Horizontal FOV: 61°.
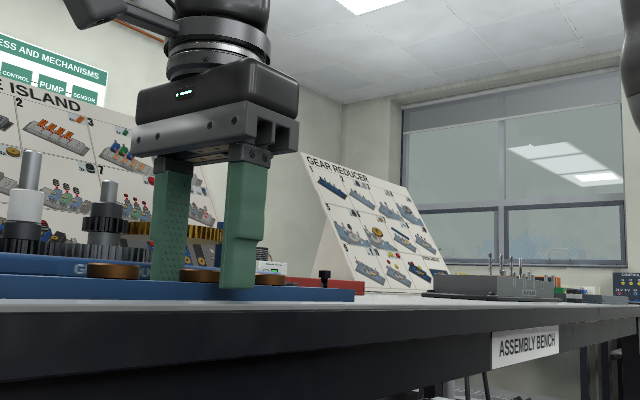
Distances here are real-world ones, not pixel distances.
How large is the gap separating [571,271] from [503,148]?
4.248ft

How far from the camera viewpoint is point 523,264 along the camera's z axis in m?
4.697

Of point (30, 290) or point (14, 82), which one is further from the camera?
point (14, 82)

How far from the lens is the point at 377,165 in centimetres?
546.4

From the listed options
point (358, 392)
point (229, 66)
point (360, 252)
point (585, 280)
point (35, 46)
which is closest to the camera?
point (229, 66)

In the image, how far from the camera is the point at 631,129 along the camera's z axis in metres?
4.108

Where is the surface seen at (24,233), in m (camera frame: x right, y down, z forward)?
(-0.195, 0.022, 0.359)

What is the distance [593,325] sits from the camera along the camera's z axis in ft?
3.405

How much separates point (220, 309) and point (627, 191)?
175.15 inches

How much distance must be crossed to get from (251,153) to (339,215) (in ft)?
2.343

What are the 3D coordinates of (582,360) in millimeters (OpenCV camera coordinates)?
(1592, 973, 3307)

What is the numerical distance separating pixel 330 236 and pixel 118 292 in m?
0.821

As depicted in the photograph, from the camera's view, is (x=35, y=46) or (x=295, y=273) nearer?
(x=35, y=46)

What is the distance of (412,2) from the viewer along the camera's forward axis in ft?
12.126

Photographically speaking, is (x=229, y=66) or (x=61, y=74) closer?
(x=229, y=66)

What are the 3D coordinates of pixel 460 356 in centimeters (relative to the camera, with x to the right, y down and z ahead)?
(14.3, 16.0, 55.7)

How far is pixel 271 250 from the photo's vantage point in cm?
485.7

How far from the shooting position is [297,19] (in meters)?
4.012

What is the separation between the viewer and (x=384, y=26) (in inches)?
159.64

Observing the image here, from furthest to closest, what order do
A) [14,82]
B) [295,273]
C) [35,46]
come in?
[295,273]
[35,46]
[14,82]

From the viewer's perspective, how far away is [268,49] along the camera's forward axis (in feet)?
1.171

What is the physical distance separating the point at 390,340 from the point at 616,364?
4.241 metres

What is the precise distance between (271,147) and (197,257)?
50.4 cm
